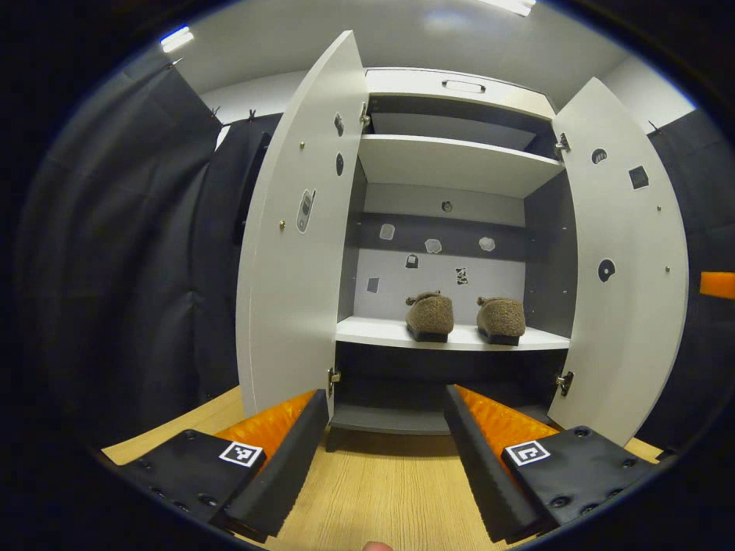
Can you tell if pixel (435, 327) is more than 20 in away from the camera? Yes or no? no
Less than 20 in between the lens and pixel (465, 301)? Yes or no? no
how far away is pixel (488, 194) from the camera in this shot 26.4 in
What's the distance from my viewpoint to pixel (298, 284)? 11.6 in
